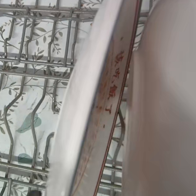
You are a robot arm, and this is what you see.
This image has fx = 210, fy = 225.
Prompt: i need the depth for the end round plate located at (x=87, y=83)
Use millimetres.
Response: The depth is 70 mm.

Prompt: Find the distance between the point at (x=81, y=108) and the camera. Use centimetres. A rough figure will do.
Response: 7 cm from the camera.

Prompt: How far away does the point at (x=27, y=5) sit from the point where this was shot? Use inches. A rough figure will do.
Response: Roughly 10 in from the viewpoint.

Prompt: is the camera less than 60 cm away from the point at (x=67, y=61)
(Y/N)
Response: Y

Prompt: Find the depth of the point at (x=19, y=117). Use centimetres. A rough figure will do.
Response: About 24 cm.

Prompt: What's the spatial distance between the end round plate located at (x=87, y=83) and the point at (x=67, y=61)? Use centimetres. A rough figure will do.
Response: The distance is about 19 cm.

